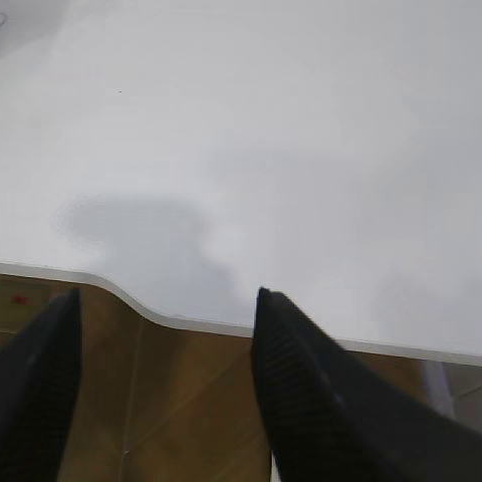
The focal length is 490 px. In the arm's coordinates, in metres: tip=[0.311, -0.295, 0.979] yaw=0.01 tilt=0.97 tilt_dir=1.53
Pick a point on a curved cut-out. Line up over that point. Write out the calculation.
Curved cut-out: pixel (141, 306)
Going straight down, the gripper lands at: (135, 437)
Gap right in the image: about 0.002 m
Gap up in the image: about 0.081 m
Image right, in the arm's axes = (cos(yaw), sin(yaw)) = (cos(0.01), sin(0.01)) = (1.000, 0.010)
Image up, in the arm's axes = (-sin(yaw), cos(yaw)) = (-0.010, 1.000)
Move = gap right * image right + gap up * image up = 0.002 * (1.000, 0.010) + 0.081 * (-0.010, 1.000) = (0.001, 0.081) m
Goal = tip + move = (0.311, -0.295) + (0.001, 0.081) = (0.312, -0.214) m
Length of the move = sqrt(0.001^2 + 0.081^2) = 0.081 m
Lined up before the move (within 0.02 m)? 0.081 >= 0.02, so no
